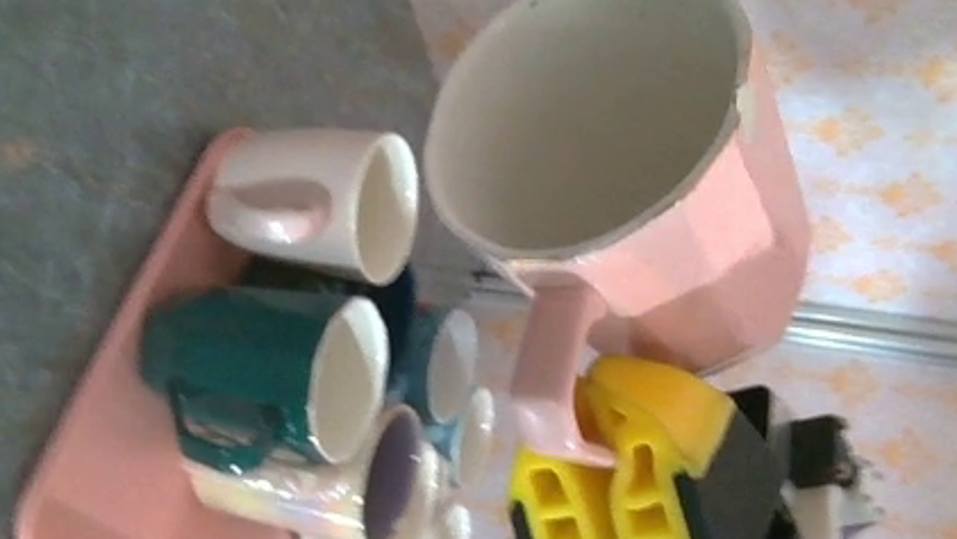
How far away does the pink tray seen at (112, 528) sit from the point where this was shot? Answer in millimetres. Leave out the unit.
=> 469
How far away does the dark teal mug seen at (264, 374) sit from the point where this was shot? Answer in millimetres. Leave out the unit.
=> 426
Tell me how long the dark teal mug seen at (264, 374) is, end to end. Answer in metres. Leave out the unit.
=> 0.125
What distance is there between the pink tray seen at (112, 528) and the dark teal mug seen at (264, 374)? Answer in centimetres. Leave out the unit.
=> 13.0
